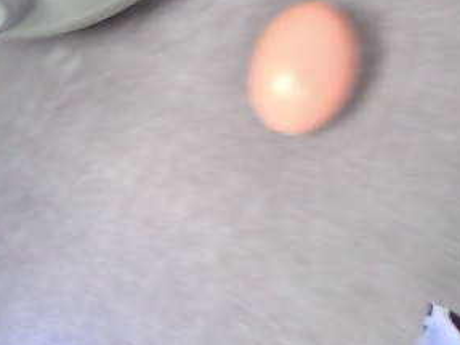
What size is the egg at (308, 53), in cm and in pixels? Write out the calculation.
Real span ≈ 5.7 cm
Endpoints: (287, 134), (322, 4)
Span in pixels = √((322 − 287)² + (134 − 4)²) = 135 px
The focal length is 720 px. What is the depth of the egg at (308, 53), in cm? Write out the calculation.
Depth = focal length × real span ÷ span in pixels = 720 × 5.7 ÷ 135 = 30.4 cm
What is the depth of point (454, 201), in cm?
30.6
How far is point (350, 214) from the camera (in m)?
0.319
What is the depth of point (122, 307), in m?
0.343
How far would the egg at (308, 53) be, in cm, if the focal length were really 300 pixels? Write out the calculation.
Depth = focal length × real span ÷ span in pixels = 300 × 5.7 ÷ 135 = 12.7 cm
